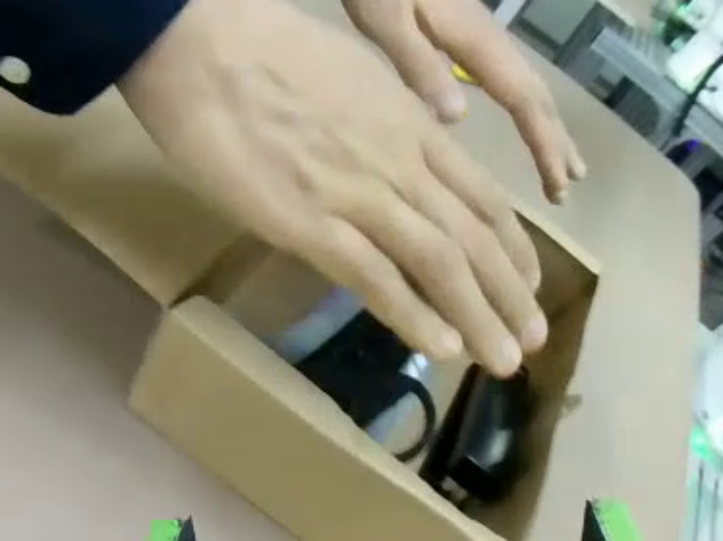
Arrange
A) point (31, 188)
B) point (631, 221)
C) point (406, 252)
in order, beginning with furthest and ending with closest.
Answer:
point (631, 221) → point (31, 188) → point (406, 252)

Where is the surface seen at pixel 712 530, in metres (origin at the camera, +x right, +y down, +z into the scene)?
(0.393, 0.282, 0.675)

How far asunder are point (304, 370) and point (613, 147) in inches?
23.92

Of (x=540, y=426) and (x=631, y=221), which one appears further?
(x=631, y=221)

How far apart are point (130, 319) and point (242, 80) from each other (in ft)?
0.596

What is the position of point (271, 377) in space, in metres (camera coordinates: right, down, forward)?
(-0.035, 0.042, 0.273)

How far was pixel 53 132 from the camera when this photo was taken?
296 millimetres

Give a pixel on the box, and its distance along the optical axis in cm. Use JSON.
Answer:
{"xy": [300, 462], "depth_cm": 28.9}

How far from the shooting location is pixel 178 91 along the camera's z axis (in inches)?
8.49

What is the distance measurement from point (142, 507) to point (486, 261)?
0.623ft

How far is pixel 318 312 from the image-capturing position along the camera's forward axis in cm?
30.8

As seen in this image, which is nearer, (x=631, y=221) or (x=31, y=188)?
(x=31, y=188)

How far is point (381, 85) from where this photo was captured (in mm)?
246

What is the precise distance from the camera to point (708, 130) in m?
1.564

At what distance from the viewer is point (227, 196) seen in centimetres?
22.8

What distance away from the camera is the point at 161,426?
1.054 feet

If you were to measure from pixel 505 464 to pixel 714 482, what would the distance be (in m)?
0.525

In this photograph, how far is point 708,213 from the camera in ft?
5.629
